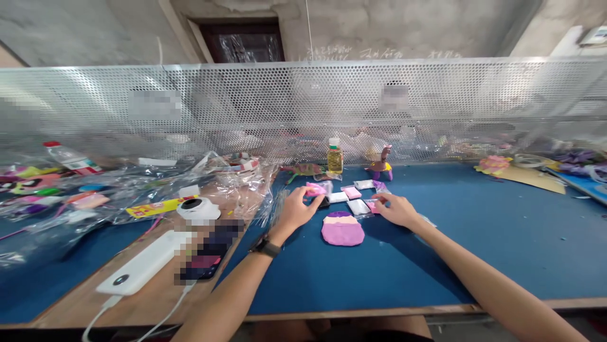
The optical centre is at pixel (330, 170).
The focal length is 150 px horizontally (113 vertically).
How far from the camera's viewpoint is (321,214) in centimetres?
45.7

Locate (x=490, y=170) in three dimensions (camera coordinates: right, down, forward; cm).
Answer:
(69.7, 0.2, 67.1)

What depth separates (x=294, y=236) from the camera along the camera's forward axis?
1.296ft

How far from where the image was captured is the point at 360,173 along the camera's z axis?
2.253ft

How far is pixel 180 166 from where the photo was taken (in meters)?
0.710

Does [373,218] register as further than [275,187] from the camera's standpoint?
No

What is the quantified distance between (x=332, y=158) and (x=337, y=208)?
10.41 inches

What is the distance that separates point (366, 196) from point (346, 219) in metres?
0.134

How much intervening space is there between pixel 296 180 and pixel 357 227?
1.117 ft

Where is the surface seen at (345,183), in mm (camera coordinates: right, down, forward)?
(60, 66, 601)

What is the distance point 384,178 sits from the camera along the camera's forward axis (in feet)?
2.043

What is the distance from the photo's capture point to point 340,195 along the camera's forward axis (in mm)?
520

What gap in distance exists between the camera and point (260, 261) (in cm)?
29.2

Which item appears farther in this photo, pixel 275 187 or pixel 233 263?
pixel 275 187

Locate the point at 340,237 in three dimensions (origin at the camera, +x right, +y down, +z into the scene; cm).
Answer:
(2.5, 21.8, 37.7)

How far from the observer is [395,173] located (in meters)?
0.683

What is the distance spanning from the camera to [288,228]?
345 millimetres

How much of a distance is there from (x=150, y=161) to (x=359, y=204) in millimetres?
960

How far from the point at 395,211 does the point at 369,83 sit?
1088 millimetres

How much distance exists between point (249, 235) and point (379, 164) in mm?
515

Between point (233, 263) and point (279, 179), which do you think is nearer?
point (233, 263)
